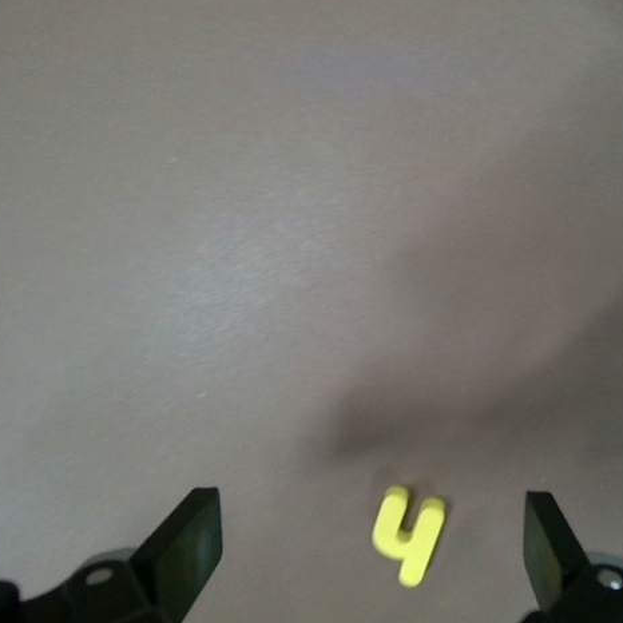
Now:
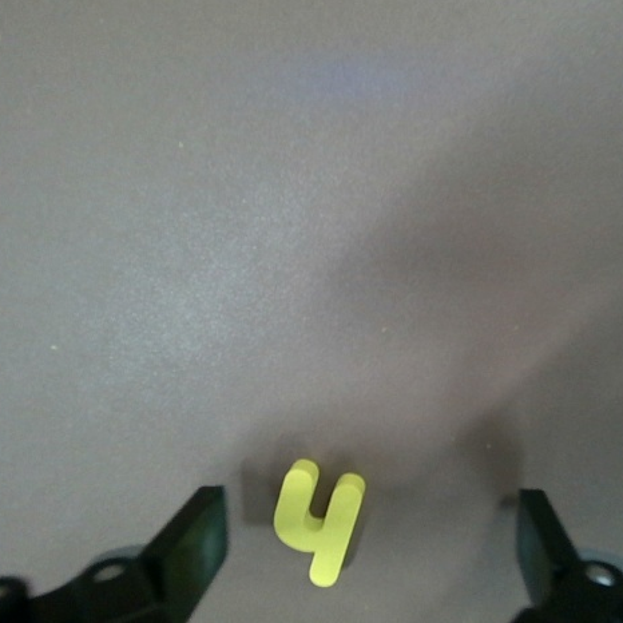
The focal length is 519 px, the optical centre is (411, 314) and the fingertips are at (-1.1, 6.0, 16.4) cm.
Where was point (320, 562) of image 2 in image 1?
[408, 567]
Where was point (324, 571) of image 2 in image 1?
[411, 574]
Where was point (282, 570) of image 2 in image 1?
[376, 574]
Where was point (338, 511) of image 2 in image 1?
[424, 527]
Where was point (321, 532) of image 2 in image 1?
[410, 543]
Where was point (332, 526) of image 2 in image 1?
[419, 538]
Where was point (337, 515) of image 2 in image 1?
[424, 530]
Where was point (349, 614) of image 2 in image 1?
[430, 610]
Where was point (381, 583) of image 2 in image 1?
[456, 584]
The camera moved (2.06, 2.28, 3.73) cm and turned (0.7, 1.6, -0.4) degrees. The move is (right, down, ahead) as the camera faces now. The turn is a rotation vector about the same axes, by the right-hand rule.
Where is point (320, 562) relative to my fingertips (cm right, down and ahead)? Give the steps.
Match in image 1: (408, 567)
Lens distortion: small
Without the rotation = (408, 567) rotated by (-0.7, -1.6, 0.4) degrees = (392, 575)
Disparity in x = 392 − 320 = 72 px
Pixels from centre = 392 − 411 = -19 px
Depth = (focal length × move right − pixels from centre × move ahead) / disparity = (519 × 2.06 − (-19) × 3.73) / 72 = (1069.14 − (-70.87)) / 72 = 1140.01 / 72 = 15.8 cm
Right of the camera = (x − centre x) × depth / focal length = (320 − 411) × 15.8 / 519 = -2.8 cm
Down from the camera = (y − centre y) × depth / focal length = (562 − 314) × 15.8 / 519 = 7.5 cm
From the fingertips = (right, down, depth) − fingertips = (-2.8, 7.5, 15.8) − (-1.1, 6.0, 16.4) = (-1.7, 1.5, -0.6) cm
Between the fingers? maybe
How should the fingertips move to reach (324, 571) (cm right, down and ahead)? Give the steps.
Match in image 1: (411, 574)
Lens distortion: small
Without the rotation = (411, 574) rotated by (-0.7, -1.6, 0.4) degrees = (395, 582)
Disparity in x = 395 − 324 = 71 px
Pixels from centre = 395 − 411 = -16 px
Depth = (focal length × move right − pixels from centre × move ahead) / disparity = (519 × 2.06 − (-16) × 3.73) / 71 = (1069.14 − (-59.68)) / 71 = 1128.82 / 71 = 15.9 cm
Right of the camera = (x − centre x) × depth / focal length = (324 − 411) × 15.9 / 519 = -2.7 cm
Down from the camera = (y − centre y) × depth / focal length = (571 − 314) × 15.9 / 519 = 7.9 cm
From the fingertips = (right, down, depth) − fingertips = (-2.7, 7.9, 15.9) − (-1.1, 6.0, 16.4) = (-1.6, 1.9, -0.5) cm
Between the fingers? no
